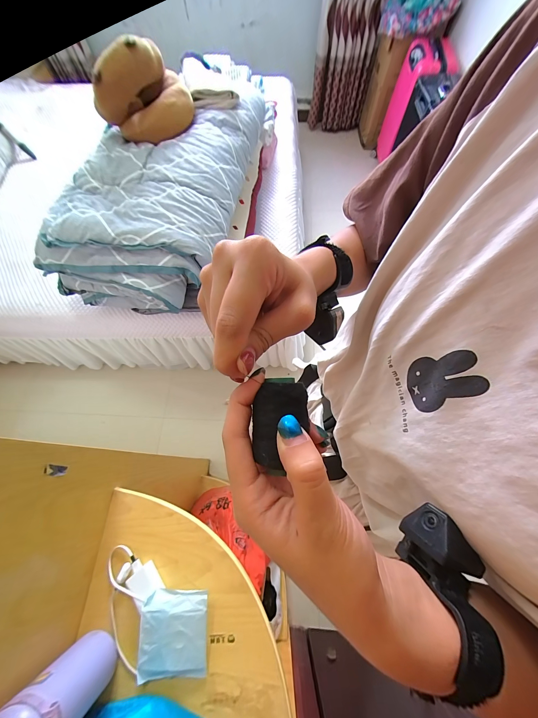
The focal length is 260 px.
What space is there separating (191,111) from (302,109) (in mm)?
1417

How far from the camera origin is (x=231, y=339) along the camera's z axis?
0.131m

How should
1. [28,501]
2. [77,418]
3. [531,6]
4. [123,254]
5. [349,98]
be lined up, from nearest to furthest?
[531,6] < [28,501] < [123,254] < [77,418] < [349,98]

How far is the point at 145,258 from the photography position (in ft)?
2.428

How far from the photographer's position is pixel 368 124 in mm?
1765

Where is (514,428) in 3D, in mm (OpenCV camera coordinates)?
(135, 38, 141)

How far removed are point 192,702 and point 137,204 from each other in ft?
3.520

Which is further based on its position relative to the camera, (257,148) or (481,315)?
(257,148)

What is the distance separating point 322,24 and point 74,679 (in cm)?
253.0

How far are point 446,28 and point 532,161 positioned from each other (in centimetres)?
204.3

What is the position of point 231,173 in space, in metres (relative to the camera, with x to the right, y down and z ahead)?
(-0.128, -0.627, 0.868)

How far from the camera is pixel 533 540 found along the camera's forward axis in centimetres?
13.2

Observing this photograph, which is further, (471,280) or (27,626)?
(27,626)

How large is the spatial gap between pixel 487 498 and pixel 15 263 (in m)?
1.595

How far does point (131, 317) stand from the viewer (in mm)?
1044

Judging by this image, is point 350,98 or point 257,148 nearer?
point 257,148

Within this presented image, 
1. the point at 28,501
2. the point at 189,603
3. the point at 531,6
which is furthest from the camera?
the point at 189,603

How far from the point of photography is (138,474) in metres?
0.618

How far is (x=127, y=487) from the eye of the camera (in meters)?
0.556

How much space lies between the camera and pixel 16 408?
1.222 m

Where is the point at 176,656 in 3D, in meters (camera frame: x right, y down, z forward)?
(-0.148, 0.475, 0.410)

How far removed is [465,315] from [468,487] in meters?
0.109

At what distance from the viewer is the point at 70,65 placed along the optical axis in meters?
1.576
